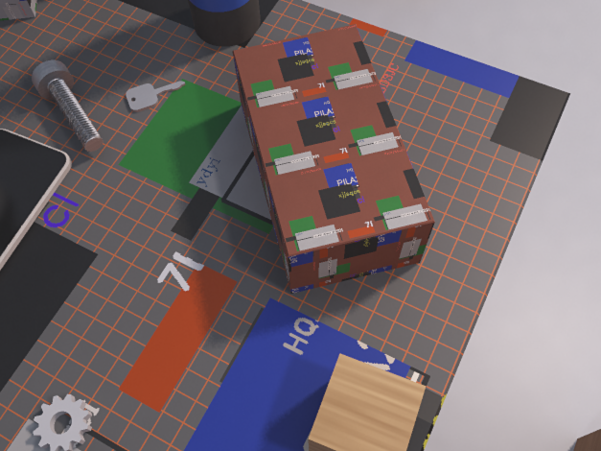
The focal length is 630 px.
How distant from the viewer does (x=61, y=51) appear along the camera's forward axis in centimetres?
55.4

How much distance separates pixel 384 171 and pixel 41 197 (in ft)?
0.852

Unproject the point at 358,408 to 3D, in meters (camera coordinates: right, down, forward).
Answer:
(0.033, 0.103, 0.359)

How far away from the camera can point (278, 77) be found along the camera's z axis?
0.453 m

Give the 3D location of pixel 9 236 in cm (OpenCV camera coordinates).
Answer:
(-21.6, 0.8, 46.1)

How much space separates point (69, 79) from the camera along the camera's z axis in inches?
20.47

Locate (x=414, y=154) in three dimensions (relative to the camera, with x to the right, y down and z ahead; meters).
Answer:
(0.089, -0.056, 0.497)

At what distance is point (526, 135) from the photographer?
50.3 centimetres

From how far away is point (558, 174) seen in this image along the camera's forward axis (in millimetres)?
1484

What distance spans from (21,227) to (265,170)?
0.637 ft

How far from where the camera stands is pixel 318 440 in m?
0.351

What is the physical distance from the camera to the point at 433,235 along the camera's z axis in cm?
46.5

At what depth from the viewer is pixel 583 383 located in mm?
1266

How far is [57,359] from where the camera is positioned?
16.81 inches

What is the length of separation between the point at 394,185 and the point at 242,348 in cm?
14.9
